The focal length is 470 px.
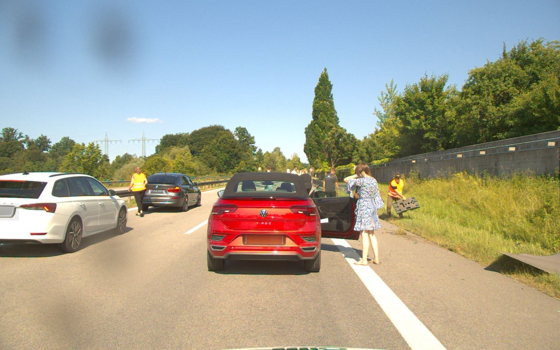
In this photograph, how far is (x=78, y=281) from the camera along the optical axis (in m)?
6.65

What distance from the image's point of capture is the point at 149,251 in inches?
359

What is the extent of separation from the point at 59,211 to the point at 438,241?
816 cm

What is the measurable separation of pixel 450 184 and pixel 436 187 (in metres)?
1.42

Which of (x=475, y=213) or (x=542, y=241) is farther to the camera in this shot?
(x=475, y=213)

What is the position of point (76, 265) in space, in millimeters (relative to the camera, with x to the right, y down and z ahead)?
(-3424, 1466, 7744)

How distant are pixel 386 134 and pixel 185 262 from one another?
3399 cm

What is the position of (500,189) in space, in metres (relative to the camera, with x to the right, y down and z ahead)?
(7.67, 0.58, 16.72)

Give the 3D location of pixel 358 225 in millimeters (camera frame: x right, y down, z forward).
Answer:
(1282, 889, 8161)

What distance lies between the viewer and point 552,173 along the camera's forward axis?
49.6ft

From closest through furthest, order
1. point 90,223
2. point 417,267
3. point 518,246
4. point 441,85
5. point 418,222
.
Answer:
1. point 417,267
2. point 90,223
3. point 518,246
4. point 418,222
5. point 441,85

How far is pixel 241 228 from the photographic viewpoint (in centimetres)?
686

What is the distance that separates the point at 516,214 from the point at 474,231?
229 centimetres

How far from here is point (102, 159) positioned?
74.0m

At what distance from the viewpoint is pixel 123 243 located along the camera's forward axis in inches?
402

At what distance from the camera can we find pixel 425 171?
28072 millimetres

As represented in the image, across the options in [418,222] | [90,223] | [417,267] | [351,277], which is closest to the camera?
[351,277]

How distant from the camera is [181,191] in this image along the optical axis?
1802 centimetres

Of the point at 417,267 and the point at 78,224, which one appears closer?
the point at 417,267

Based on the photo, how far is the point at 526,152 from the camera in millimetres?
16718

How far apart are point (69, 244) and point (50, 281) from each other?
223 centimetres

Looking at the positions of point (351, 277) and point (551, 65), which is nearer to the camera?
point (351, 277)

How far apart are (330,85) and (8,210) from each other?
195ft
